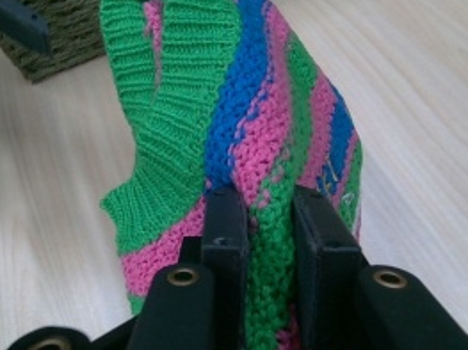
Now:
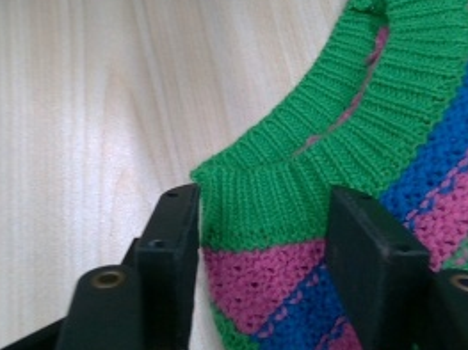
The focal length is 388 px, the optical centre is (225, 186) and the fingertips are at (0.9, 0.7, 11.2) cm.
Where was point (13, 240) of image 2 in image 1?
out of view
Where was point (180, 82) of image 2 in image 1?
[50, 217]
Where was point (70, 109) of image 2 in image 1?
out of view
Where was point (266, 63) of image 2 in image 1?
[92, 198]
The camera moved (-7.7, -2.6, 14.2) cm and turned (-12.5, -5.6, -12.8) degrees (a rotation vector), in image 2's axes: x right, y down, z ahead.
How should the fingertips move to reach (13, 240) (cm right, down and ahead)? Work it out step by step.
Match in image 1: out of view, so can't triangulate
Estimated depth ~ 13.1 cm
Right of the camera = (x - centre x) * depth / focal length = (13 - 225) * 13.1 / 388 = -7.2 cm
Down from the camera = (y - centre y) * depth / focal length = (240 - 186) * 13.1 / 388 = 1.8 cm
From the fingertips = (right, down, depth) - fingertips = (-7.2, 1.8, 13.1) - (0.9, 0.7, 11.2) = (-8.1, 1.1, 1.9) cm
Between the fingers? no
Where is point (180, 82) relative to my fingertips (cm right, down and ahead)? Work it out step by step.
Match in image 1: (50, 217)
Lens distortion: small
With the camera's turn undone = (50, 217) rotated by (12.5, 5.6, 12.8) degrees = (98, 98)
Shift in x = 98 - 180 = -82 px
Pixels from centre = 98 - 225 = -127 px
Depth = (focal length * move right - pixels from centre * move ahead) / shift = (388 * (-7.7) - (-127) * 14.2) / (-82) = (-2987.6 - (-1803.4)) / (-82) = -1184.2 / (-82) = 14.4 cm
Right of the camera = (x - centre x) * depth / focal length = (180 - 225) * 14.4 / 388 = -1.7 cm
Down from the camera = (y - centre y) * depth / focal length = (82 - 186) * 14.4 / 388 = -3.9 cm
From the fingertips = (right, down, depth) - fingertips = (-1.7, -3.9, 14.4) - (0.9, 0.7, 11.2) = (-2.6, -4.6, 3.2) cm
Between the fingers? no
